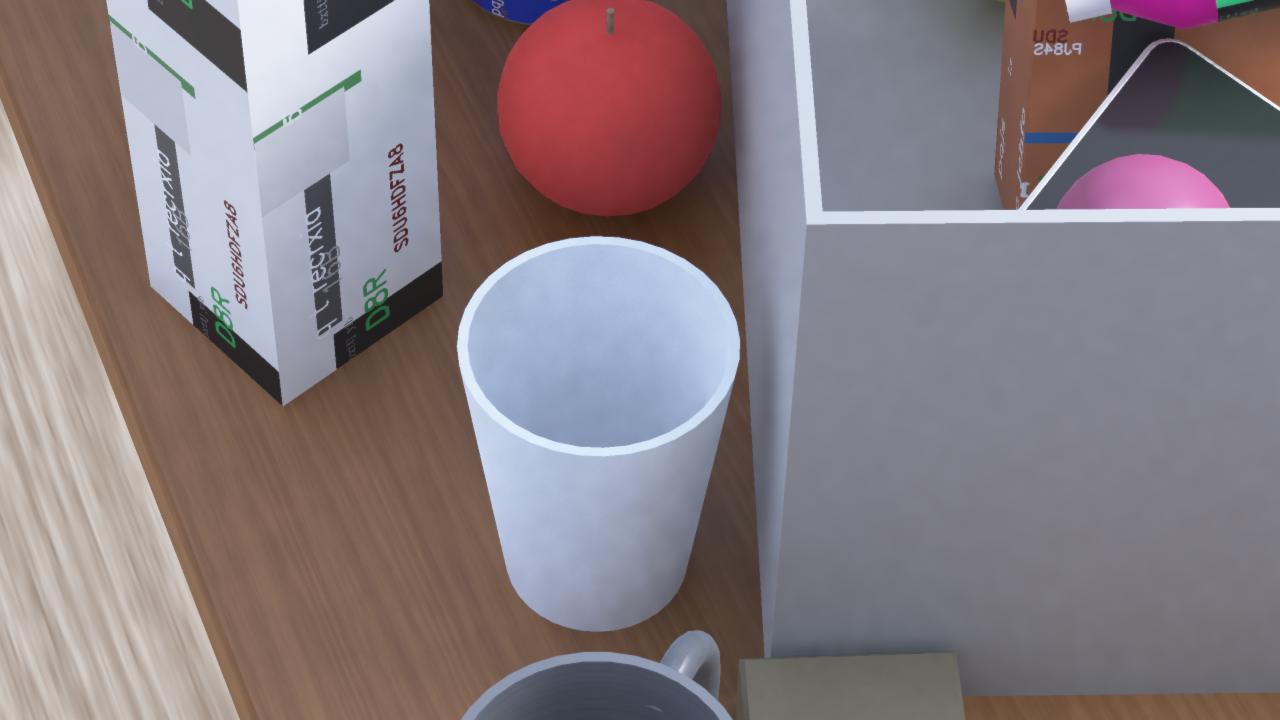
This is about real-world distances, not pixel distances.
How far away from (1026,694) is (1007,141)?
0.655ft

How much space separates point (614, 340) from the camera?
100.9 cm

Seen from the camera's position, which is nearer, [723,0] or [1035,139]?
[1035,139]

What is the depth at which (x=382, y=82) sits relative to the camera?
1005mm

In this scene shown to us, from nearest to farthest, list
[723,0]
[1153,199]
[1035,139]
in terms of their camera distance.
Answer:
[1153,199] < [1035,139] < [723,0]

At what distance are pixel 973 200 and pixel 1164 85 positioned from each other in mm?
113

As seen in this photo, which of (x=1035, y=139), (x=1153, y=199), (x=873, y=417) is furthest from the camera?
(x=1035, y=139)

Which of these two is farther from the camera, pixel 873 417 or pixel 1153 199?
pixel 1153 199

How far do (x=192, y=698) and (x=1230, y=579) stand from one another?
116.0 centimetres

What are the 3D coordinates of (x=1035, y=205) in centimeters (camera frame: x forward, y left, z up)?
(101.8, -12.2, 4.8)

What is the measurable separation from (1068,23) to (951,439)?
0.194m

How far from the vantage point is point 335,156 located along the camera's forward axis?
3.317 feet

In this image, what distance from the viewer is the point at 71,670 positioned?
6.684ft

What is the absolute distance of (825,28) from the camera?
3.883ft

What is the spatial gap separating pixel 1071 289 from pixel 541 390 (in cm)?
21.4

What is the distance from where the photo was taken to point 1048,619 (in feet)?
3.211

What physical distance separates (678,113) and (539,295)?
0.122 metres

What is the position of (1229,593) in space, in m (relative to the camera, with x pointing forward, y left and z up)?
(0.970, -0.173, -0.069)

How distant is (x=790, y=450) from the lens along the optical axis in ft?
2.988

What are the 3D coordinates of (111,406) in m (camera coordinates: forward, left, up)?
(2.167, 0.347, -0.030)

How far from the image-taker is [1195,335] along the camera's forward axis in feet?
2.873

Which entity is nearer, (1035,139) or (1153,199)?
(1153,199)

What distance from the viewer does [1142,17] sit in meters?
1.017
